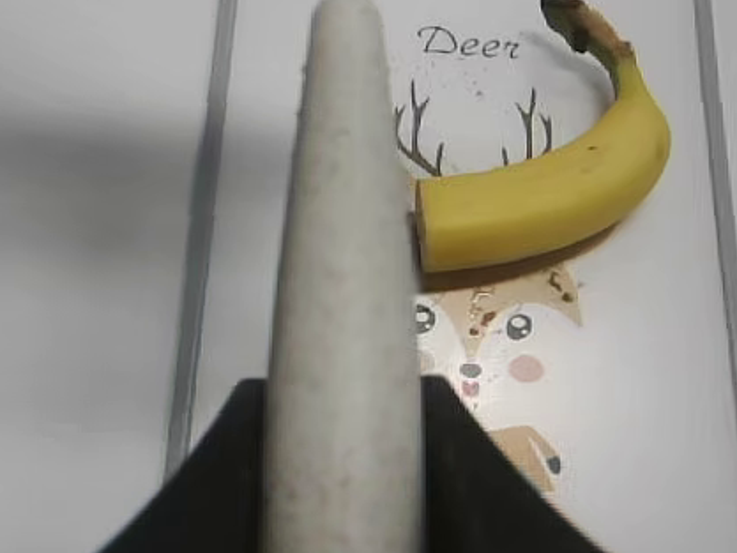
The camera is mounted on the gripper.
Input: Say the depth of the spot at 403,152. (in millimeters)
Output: 375 mm
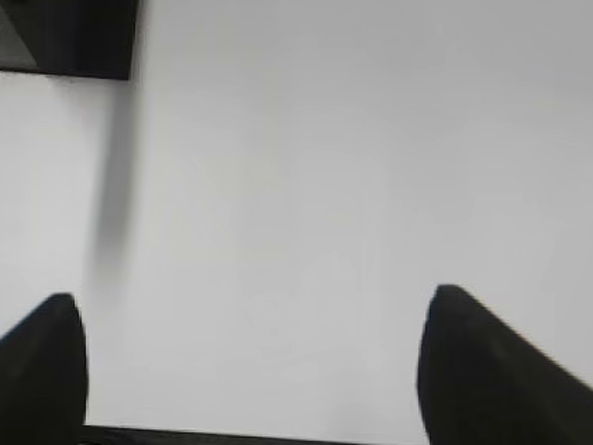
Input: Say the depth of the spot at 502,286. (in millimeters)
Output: 377 mm
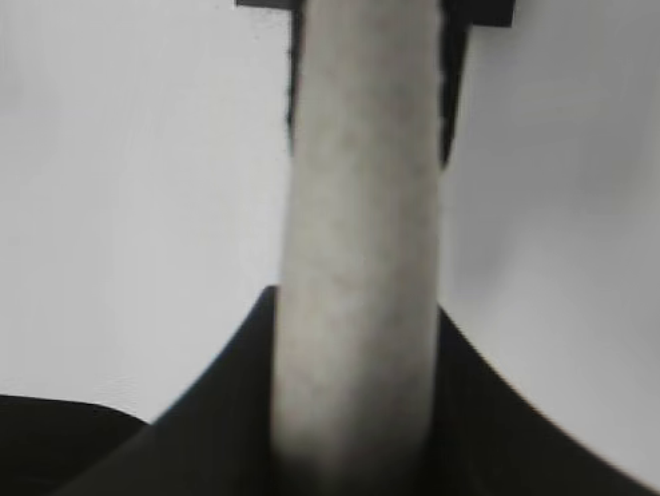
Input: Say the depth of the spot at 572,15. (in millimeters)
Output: 180 mm
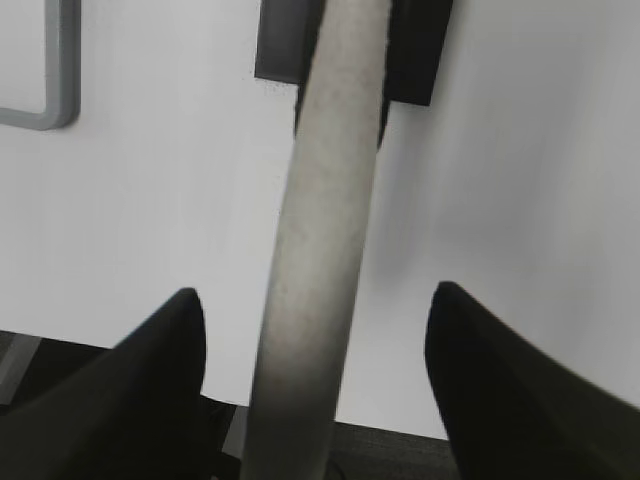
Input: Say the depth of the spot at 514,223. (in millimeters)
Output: 238 mm
